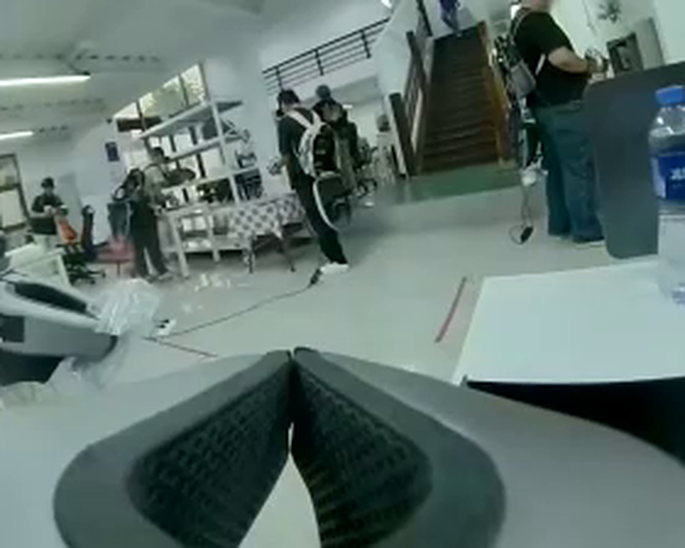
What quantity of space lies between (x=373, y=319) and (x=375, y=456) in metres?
2.194

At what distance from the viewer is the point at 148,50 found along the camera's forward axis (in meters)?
3.406

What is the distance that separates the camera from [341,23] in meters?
3.321

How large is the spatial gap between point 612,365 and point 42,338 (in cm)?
46.1

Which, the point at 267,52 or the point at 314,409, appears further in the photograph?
the point at 267,52

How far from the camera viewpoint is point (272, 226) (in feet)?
11.154

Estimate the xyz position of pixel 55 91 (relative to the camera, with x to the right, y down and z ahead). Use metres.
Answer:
(-3.441, -1.974, 3.238)

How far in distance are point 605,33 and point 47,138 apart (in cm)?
589.3

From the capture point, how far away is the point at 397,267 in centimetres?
292.6

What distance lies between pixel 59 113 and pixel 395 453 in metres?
5.205

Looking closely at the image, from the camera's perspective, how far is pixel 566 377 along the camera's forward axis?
1.097 ft

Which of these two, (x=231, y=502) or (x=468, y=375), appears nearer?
(x=231, y=502)

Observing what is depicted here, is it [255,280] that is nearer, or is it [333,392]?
[333,392]

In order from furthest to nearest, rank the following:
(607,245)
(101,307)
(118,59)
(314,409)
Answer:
(118,59), (607,245), (101,307), (314,409)

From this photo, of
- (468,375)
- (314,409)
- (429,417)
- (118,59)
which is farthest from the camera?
(118,59)

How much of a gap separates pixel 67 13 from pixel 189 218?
2383 mm

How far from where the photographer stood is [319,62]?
353.8 cm

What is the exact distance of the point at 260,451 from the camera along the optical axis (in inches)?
3.91

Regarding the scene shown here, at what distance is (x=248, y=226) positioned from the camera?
11.283 ft

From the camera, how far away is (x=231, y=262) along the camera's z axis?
394.8 centimetres

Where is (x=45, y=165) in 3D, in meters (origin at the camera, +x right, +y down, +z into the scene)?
(-3.675, -1.134, 3.589)

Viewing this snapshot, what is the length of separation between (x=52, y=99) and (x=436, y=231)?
15.475 ft

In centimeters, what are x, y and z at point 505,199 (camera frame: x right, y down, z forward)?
(155.5, -64.4, 337.9)
